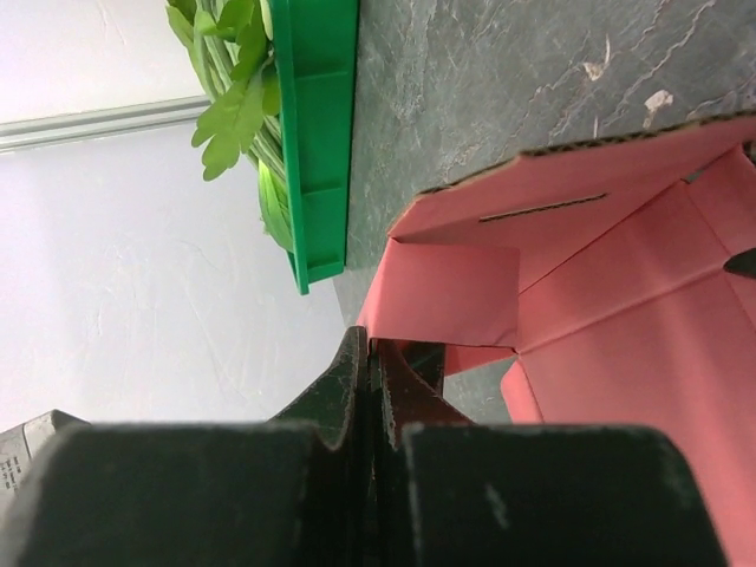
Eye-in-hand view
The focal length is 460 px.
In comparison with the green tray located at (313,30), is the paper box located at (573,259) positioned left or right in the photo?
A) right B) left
A
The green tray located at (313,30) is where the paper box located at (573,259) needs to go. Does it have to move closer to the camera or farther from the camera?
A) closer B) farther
B
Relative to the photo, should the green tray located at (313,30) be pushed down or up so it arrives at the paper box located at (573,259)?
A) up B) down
B
